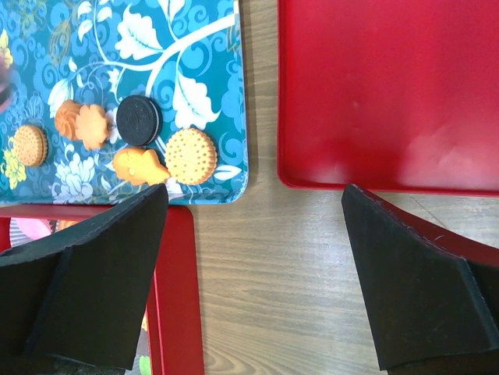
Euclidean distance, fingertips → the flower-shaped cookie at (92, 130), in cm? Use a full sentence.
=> Measured from the fingertips, the flower-shaped cookie at (92, 130) is 22.3 cm away.
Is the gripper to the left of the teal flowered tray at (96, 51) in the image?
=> No
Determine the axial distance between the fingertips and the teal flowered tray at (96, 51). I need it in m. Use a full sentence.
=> The teal flowered tray at (96, 51) lies ahead of the gripper tips, along the gripper axis, by 0.213 m.
